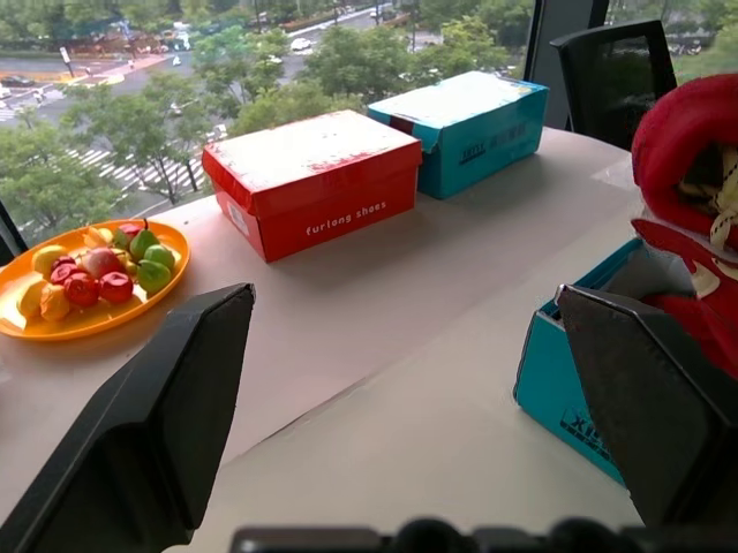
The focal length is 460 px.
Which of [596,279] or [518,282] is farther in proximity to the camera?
[518,282]

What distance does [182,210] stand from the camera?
633 mm

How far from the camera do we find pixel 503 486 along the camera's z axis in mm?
285

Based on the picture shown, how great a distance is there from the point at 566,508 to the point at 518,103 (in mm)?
522

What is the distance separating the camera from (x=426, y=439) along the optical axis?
32.0 cm

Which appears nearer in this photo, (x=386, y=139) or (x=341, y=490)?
(x=341, y=490)

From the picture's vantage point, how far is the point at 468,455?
306 millimetres

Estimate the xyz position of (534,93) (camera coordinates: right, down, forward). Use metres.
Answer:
(0.236, -0.262, 0.637)

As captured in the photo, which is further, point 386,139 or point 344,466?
point 386,139

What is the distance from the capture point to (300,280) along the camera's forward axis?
0.48 metres

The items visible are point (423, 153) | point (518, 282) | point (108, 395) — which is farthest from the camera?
point (423, 153)

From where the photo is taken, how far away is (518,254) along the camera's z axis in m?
0.50

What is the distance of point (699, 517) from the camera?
6.5 cm

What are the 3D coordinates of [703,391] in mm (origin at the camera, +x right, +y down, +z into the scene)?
(47, 16, 63)

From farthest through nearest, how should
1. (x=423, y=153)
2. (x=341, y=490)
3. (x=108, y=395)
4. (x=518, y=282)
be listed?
(x=423, y=153), (x=518, y=282), (x=341, y=490), (x=108, y=395)

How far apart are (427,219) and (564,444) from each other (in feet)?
1.07

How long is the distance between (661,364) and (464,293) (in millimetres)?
390

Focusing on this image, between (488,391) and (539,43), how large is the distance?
3.896ft

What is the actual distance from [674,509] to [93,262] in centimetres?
49.9

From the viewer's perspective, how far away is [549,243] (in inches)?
20.37

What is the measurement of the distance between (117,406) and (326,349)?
342 millimetres

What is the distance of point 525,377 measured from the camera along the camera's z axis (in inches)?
12.19

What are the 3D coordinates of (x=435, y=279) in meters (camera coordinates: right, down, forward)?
(0.071, 0.001, 0.472)
